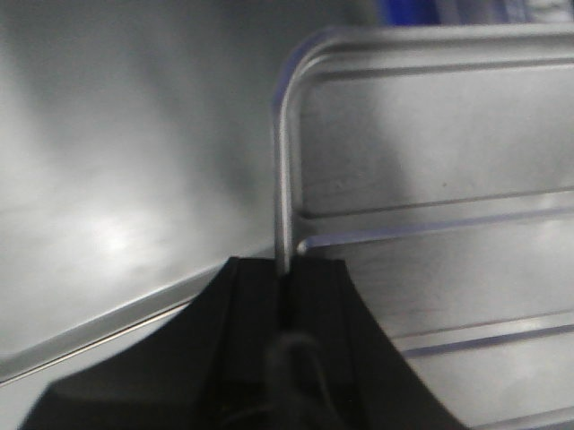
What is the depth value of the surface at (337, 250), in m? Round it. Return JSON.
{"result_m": 0.14}

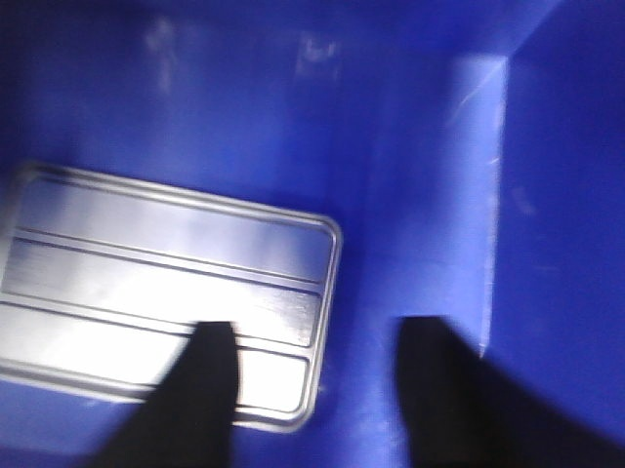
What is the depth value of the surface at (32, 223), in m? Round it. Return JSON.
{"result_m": 0.34}

